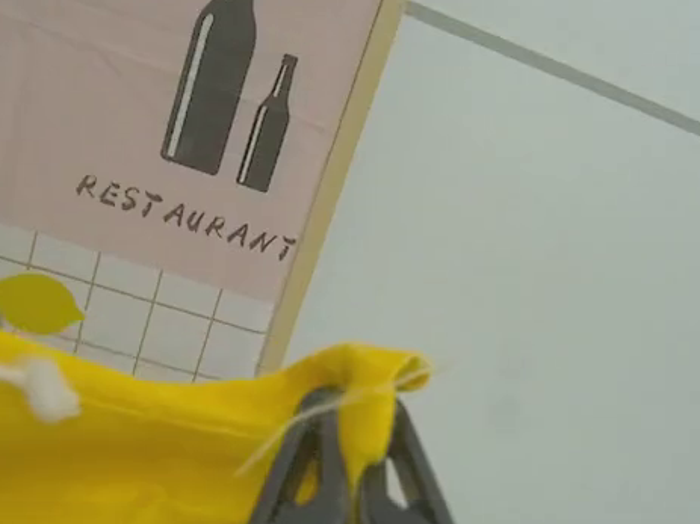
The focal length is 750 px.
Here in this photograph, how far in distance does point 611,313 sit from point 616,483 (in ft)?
0.763

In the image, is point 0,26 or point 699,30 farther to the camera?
point 699,30

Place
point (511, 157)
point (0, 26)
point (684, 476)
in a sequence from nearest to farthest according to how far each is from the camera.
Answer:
point (0, 26) → point (511, 157) → point (684, 476)

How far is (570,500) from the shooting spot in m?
0.935

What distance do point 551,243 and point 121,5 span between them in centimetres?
51.7

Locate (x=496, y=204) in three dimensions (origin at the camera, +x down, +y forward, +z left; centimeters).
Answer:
(-6.0, 83.2, -16.1)

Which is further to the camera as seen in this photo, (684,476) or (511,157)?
(684,476)

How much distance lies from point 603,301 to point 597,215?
0.102 meters

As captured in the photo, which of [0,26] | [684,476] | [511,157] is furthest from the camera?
[684,476]

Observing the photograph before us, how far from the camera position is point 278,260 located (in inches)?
24.40

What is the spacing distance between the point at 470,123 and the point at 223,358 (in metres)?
0.372

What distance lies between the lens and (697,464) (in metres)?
0.952

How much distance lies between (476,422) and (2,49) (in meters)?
0.631

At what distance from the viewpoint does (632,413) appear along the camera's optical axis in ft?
3.011

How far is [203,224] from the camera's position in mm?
603

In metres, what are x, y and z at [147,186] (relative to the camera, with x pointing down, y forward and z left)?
(-0.058, 0.590, 0.157)

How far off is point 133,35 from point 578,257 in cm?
53.8

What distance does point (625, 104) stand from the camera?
0.831 meters

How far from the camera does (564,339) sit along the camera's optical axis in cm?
88.1

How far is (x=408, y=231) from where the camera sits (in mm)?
823

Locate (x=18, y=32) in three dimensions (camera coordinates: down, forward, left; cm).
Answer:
(-16.5, 55.1, 23.8)

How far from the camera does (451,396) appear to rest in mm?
873
